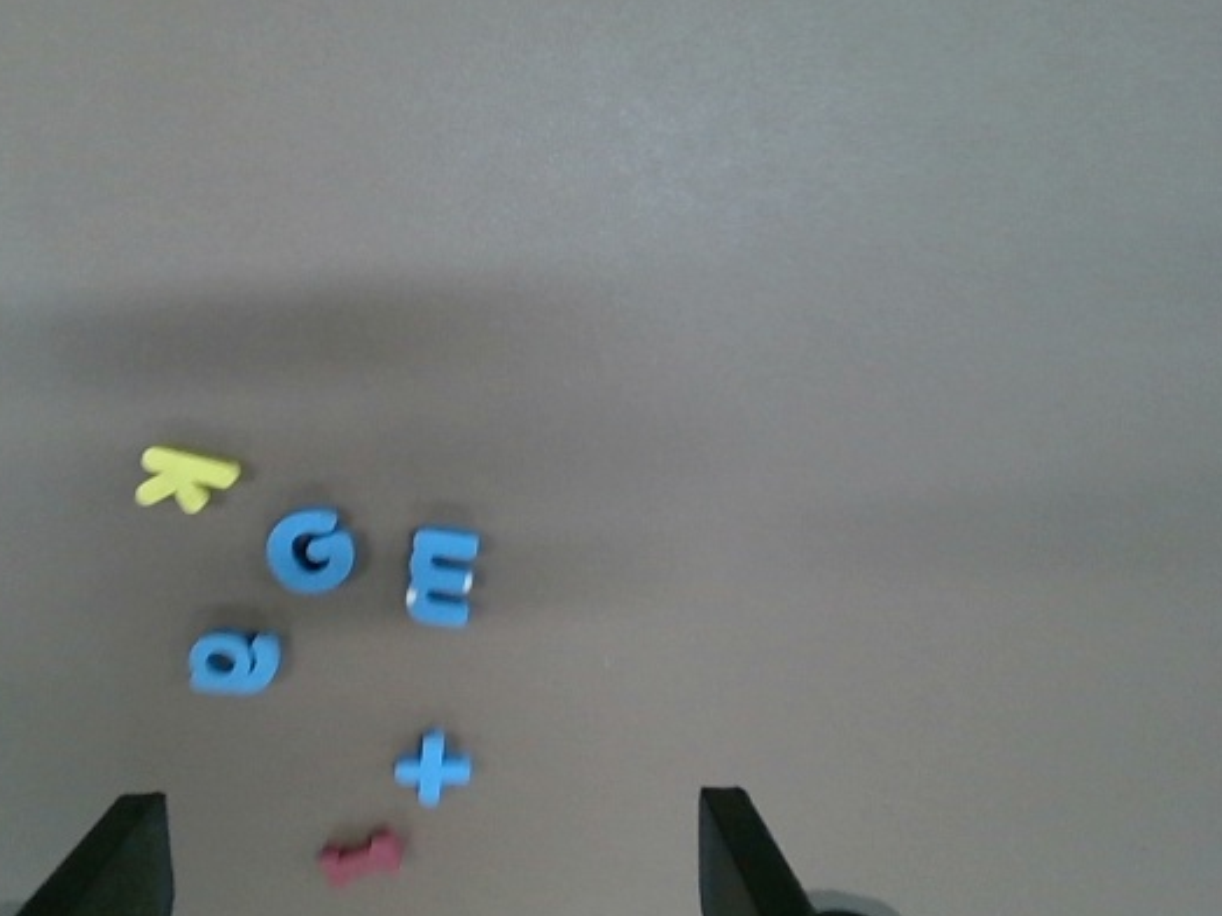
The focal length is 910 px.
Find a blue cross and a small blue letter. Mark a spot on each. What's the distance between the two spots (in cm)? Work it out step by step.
Blue cross: at (433, 769), depth ≈ 35.9 cm
Small blue letter: at (309, 547), depth ≈ 33.5 cm
Offset across the image ≈ 10.0 cm
Depth offset = 35.9 − 33.5 = 2.4 cm
Distance = √(offset across the image² + depth offset²) = √(10.0² + 2.4²) = 10.3 cm
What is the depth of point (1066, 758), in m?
0.363
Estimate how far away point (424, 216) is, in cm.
31.0
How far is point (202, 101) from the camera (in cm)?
30.0
